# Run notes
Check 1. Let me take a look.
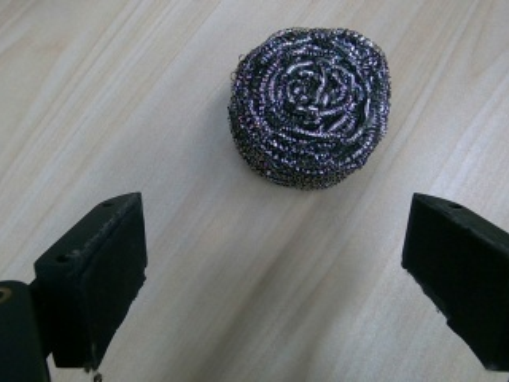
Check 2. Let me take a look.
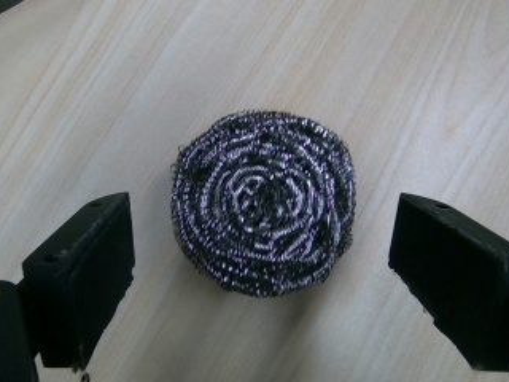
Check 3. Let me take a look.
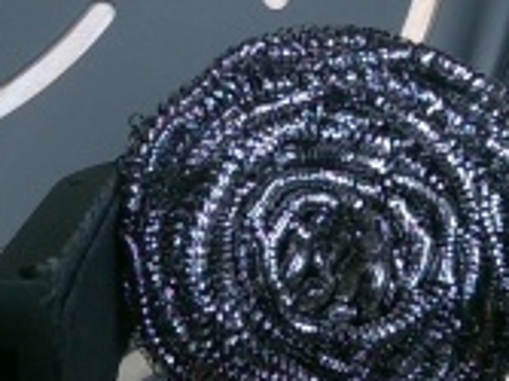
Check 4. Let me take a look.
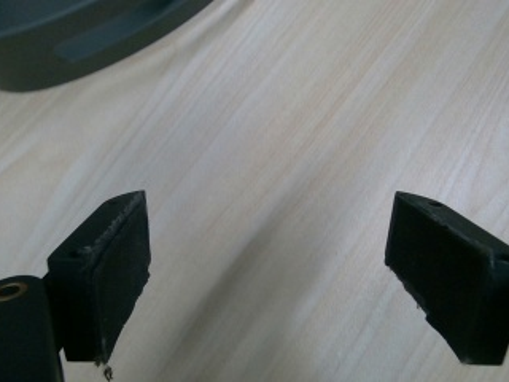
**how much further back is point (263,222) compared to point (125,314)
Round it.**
8 centimetres

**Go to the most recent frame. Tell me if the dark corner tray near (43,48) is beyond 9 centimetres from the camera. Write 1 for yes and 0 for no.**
1

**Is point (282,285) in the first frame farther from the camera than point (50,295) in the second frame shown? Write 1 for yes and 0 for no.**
1

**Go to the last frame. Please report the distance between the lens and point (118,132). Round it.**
17 centimetres

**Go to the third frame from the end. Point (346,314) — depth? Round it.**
13 centimetres

